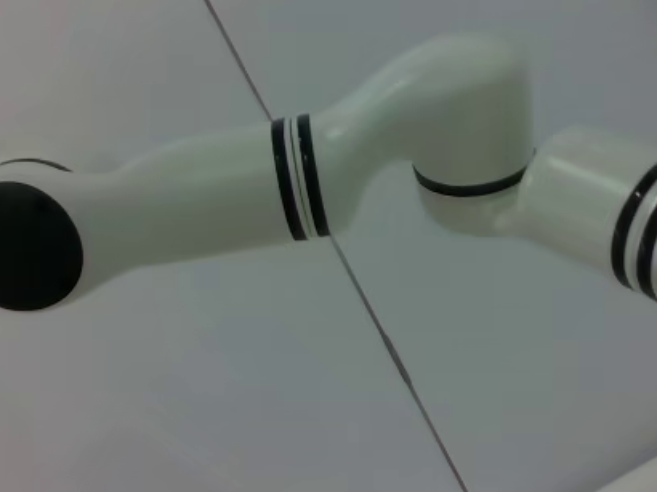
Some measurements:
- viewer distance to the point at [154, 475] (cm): 84.4
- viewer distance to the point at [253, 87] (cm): 89.1
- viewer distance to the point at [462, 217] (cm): 50.4
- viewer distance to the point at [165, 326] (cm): 86.0
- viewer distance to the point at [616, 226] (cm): 44.6
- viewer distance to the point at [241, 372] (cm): 86.0
